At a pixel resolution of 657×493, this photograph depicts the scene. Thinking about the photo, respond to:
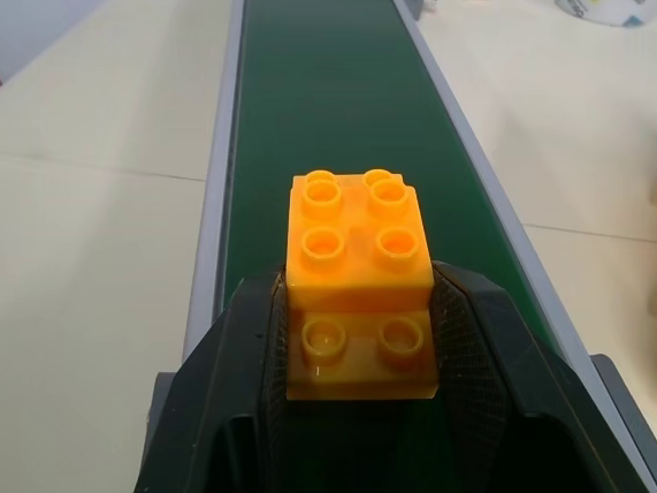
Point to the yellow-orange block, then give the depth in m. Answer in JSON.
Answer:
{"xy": [356, 274], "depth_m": 0.097}

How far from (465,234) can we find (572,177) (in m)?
0.202

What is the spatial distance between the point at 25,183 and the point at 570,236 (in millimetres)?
292

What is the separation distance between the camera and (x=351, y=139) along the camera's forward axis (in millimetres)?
158

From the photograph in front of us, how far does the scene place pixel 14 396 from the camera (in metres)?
0.159

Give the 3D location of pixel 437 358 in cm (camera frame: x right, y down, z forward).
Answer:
(2.2, 2.3, 9.4)

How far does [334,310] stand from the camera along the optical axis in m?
0.100

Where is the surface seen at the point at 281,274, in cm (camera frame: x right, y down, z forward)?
(-1.0, 0.6, 9.6)

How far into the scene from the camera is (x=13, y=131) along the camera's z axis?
0.883ft

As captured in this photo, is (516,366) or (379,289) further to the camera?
(379,289)

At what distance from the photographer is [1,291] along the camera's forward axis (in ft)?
0.621

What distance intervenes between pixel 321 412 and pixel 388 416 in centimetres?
1.4

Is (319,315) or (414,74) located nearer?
(319,315)

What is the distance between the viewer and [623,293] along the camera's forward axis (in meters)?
0.219

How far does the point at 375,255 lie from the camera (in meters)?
0.098

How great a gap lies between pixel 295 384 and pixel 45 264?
0.538 feet

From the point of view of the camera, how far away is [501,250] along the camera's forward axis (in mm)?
120

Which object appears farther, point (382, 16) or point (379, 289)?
point (382, 16)
